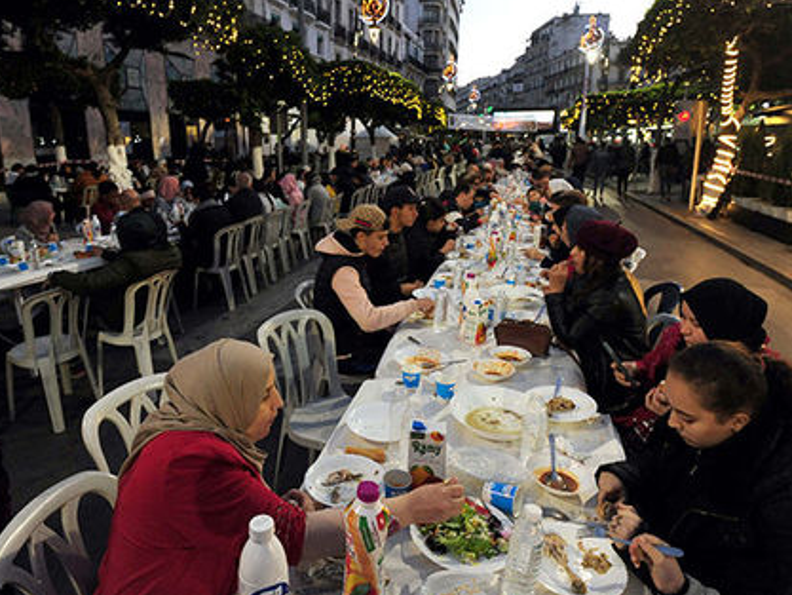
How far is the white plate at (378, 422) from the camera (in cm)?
245.5
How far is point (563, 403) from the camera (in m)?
2.578
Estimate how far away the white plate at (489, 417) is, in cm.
259.2
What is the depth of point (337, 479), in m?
2.100
